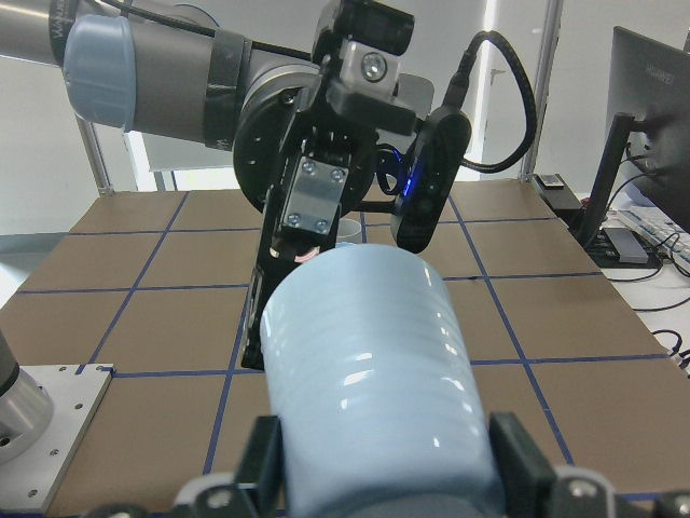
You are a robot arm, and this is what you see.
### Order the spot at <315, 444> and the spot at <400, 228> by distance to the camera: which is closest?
That would be the spot at <315, 444>.

